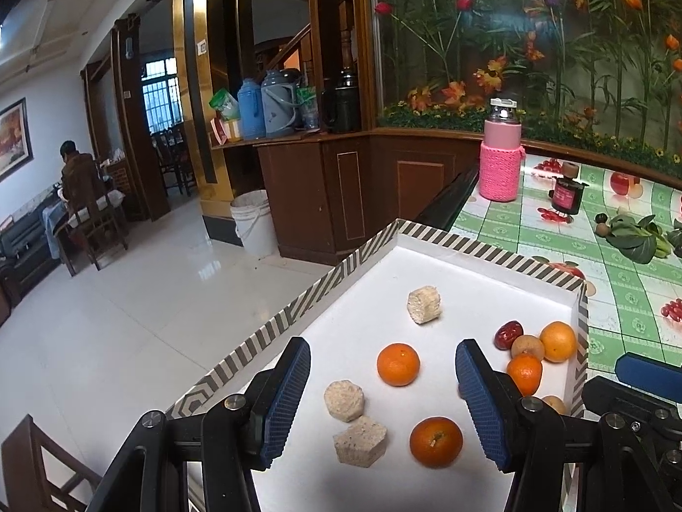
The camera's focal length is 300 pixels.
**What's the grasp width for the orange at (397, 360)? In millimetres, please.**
31 millimetres

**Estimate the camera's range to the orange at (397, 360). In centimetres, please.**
20.4 centimetres

